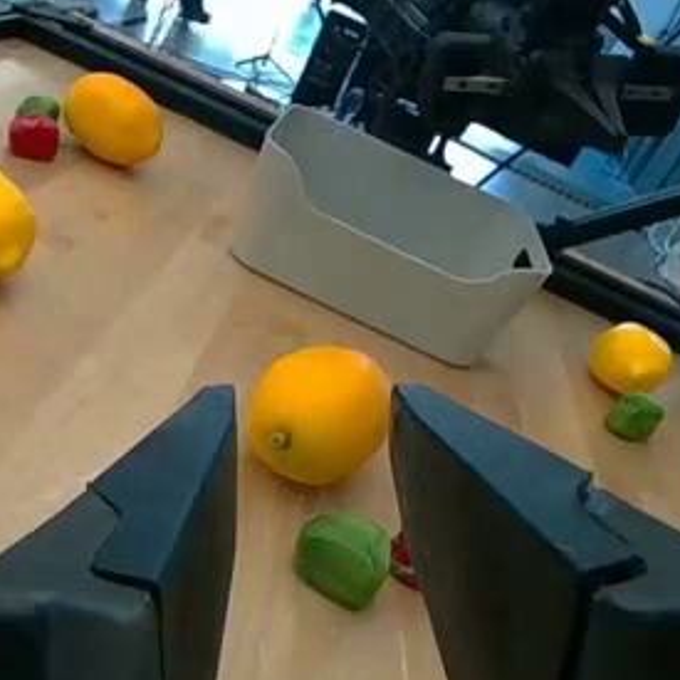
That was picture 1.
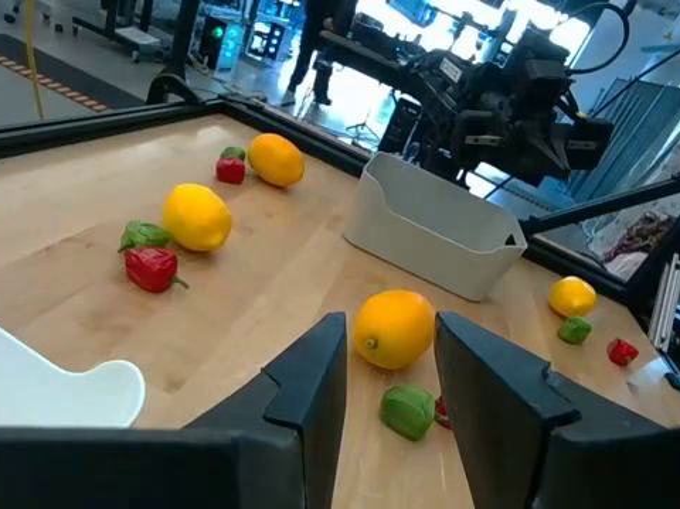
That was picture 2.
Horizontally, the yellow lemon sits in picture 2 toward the right.
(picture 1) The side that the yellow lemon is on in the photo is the right.
